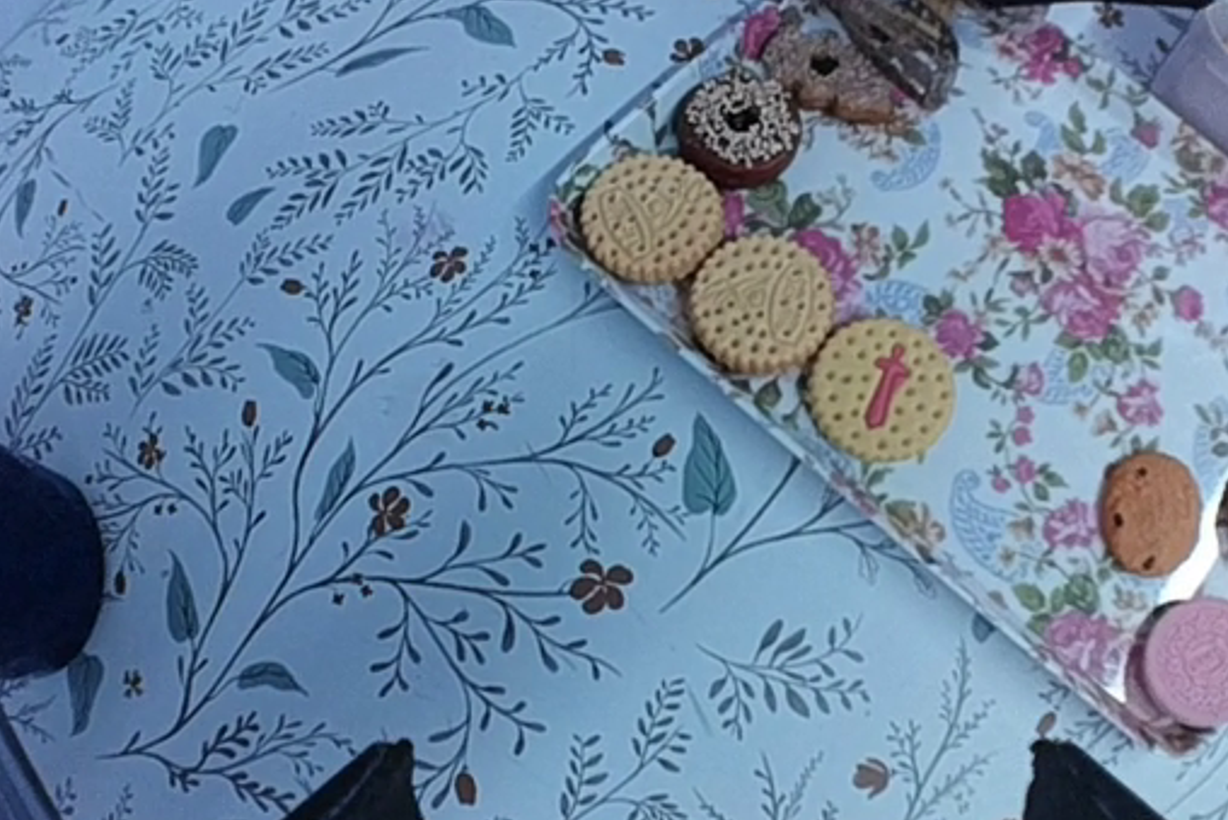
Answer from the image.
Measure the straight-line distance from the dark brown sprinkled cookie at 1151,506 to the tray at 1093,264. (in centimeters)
The distance is about 9.2 cm.
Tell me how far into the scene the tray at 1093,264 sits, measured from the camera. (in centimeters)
It's 28.5 cm away.
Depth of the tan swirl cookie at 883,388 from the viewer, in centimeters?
Estimated at 26.2 cm.
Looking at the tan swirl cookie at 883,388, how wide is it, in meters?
I'd estimate 0.048 m.
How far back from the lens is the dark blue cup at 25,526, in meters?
I'd estimate 0.201 m.
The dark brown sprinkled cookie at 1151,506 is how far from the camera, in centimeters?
That's 25.2 cm.
